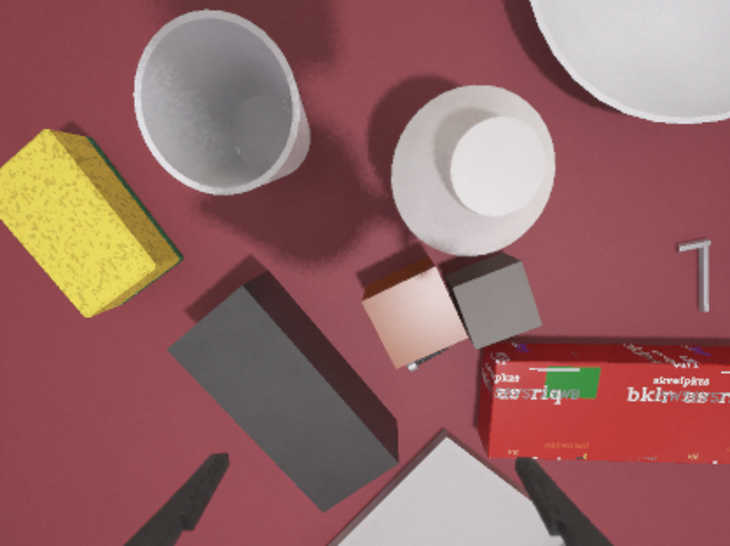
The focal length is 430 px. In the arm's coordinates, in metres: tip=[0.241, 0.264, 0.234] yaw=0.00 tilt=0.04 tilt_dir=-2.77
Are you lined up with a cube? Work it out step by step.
Cube: at (413, 313)
Spot straight below the gripper: (381, 320)
Gap right in the picture ≈ 0.018 m
Gap up in the picture ≈ 0.005 m
Picture right, in the arm's axes = (cos(yaw), sin(yaw)) = (cos(0.00), sin(0.00)) = (1.000, 0.000)
Picture up, in the arm's axes = (-sin(yaw), cos(yaw)) = (0.000, 1.000)
Move = gap right · picture right + gap up · picture up = 0.018 · (1.000, 0.000) + 0.005 · (0.000, 1.000) = (0.018, 0.005) m
New position = tip + move = (0.241, 0.264) + (0.018, 0.005) = (0.259, 0.269) m
Length of the move = √(0.018² + 0.005²) = 0.019 m
Lined up (within 0.02 m)? 0.019 < 0.02, so yes
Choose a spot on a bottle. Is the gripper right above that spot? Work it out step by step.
Bottle: at (477, 170)
Spot straight below the gripper: (381, 320)
Gap right in the picture ≈ 0.031 m
Gap up in the picture ≈ 0.080 m
Picture right, in the arm's axes = (cos(yaw), sin(yaw)) = (cos(0.00), sin(0.00)) = (1.000, 0.000)
Picture up, in the arm's axes = (-sin(yaw), cos(yaw)) = (0.000, 1.000)
Move = gap right · picture right + gap up · picture up = 0.031 · (1.000, 0.000) + 0.080 · (0.000, 1.000) = (0.031, 0.080) m
New position = tip + move = (0.241, 0.264) + (0.031, 0.080) = (0.272, 0.344) m
Length of the move = √(0.031² + 0.080²) = 0.086 m
Lined up (within 0.02 m)? 0.086 ≥ 0.02, so no
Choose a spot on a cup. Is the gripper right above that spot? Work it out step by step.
Cup: at (219, 103)
Spot straight below the gripper: (381, 320)
Gap right in the picture ≈ -0.097 m
Gap up in the picture ≈ 0.122 m
Picture right, in the arm's axes = (cos(yaw), sin(yaw)) = (cos(0.00), sin(0.00)) = (1.000, 0.000)
Picture up, in the arm's axes = (-sin(yaw), cos(yaw)) = (0.000, 1.000)
Move = gap right · picture right + gap up · picture up = -0.097 · (1.000, 0.000) + 0.122 · (0.000, 1.000) = (-0.097, 0.122) m
New position = tip + move = (0.241, 0.264) + (-0.097, 0.122) = (0.144, 0.386) m
Length of the move = √((-0.097)² + 0.122²) = 0.156 m
Lined up (within 0.02 m)? 0.156 ≥ 0.02, so no
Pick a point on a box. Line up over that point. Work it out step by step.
Box: at (624, 402)
Spot straight below the gripper: (381, 320)
Gap right in the picture ≈ 0.157 m
Gap up in the picture ≈ -0.054 m
Picture right, in the arm's axes = (cos(yaw), sin(yaw)) = (cos(0.00), sin(0.00)) = (1.000, 0.000)
Picture up, in the arm's axes = (-sin(yaw), cos(yaw)) = (0.000, 1.000)
Move = gap right · picture right + gap up · picture up = 0.157 · (1.000, 0.000) + (-0.054) · (0.000, 1.000) = (0.157, -0.054) m
New position = tip + move = (0.241, 0.264) + (0.157, -0.054) = (0.398, 0.210) m
Length of the move = √(0.157² + (-0.054)²) = 0.166 m
Already lined up (within 0.02 m)? 0.166 ≥ 0.02, so no
